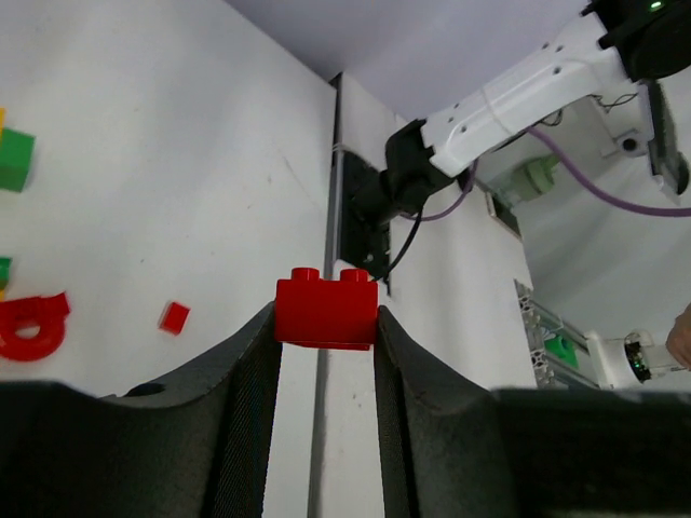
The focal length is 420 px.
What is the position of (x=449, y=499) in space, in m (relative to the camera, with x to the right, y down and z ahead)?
(0.013, 0.029, 0.052)

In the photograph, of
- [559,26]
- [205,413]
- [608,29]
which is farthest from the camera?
[559,26]

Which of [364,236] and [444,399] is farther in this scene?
[364,236]

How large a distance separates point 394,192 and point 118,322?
33.3 centimetres

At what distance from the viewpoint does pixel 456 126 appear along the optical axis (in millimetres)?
458

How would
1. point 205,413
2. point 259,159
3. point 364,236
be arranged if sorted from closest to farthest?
point 205,413 < point 259,159 < point 364,236

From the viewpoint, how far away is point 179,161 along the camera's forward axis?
0.427 m

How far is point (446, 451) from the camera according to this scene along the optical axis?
0.163 ft

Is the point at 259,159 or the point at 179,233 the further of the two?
the point at 259,159

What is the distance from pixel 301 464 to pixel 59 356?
219 millimetres

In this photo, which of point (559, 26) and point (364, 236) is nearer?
point (364, 236)

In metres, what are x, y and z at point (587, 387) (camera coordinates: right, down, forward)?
(0.520, 0.269, 0.891)

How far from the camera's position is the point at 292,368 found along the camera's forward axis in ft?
1.373

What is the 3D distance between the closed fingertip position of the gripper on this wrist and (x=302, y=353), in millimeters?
299

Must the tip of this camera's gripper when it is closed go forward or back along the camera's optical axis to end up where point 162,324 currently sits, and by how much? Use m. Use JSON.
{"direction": "forward", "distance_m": 0.193}

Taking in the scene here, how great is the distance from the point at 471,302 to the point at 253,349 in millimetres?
685

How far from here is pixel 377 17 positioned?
0.655 meters

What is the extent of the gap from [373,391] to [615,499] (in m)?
0.466

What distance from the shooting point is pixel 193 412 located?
0.203ft

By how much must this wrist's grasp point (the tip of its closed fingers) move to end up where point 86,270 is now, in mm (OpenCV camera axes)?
(-193, -11, 174)

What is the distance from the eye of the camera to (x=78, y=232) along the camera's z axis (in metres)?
0.330

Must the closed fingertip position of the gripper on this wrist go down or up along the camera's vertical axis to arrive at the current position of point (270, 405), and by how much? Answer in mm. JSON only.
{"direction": "down", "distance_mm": 24}

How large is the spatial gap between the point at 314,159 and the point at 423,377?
21.02 inches

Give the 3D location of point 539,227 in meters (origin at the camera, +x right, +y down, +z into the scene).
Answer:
(0.563, -0.100, 1.212)

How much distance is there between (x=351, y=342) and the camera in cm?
12.8

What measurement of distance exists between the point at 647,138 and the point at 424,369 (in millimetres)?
673

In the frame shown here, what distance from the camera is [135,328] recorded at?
0.331m
